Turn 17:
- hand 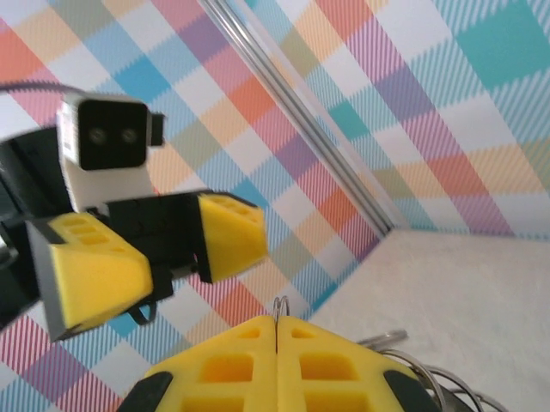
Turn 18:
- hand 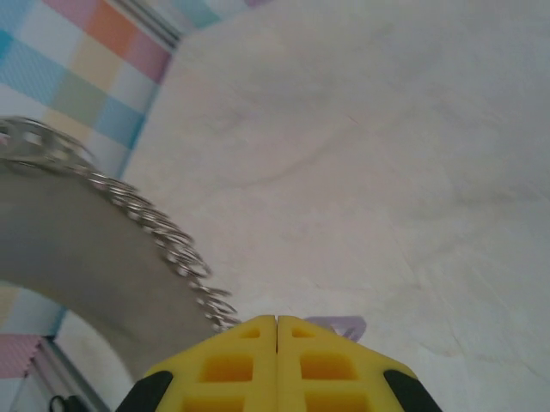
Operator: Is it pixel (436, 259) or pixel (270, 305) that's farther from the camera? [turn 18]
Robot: pixel (270, 305)
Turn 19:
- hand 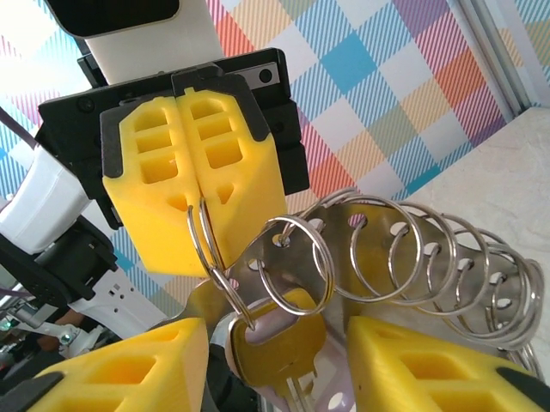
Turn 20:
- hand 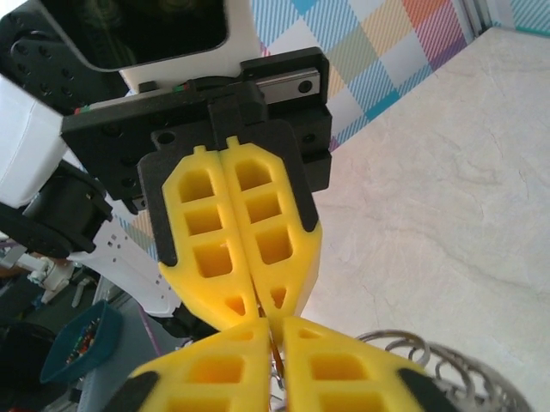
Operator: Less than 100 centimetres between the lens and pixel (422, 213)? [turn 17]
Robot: Yes
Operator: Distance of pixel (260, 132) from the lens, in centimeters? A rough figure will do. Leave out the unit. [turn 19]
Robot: 10
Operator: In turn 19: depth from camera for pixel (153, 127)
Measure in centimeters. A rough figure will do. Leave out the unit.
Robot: 11
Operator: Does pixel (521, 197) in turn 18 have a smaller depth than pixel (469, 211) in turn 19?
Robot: Yes
